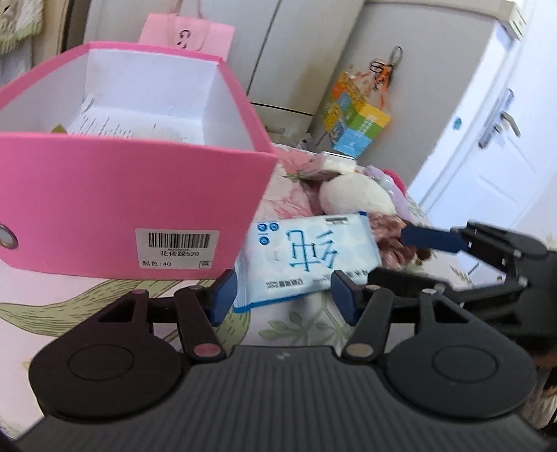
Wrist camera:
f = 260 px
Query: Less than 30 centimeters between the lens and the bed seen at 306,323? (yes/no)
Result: Yes.
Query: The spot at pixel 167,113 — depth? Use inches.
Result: 13.7 inches.
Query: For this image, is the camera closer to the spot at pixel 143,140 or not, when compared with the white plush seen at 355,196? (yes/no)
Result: Yes.
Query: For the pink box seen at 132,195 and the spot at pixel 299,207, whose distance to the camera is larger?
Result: The spot at pixel 299,207.
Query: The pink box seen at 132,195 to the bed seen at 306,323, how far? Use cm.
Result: 15.4 centimeters.
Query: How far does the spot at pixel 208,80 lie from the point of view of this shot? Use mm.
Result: 332 millimeters.
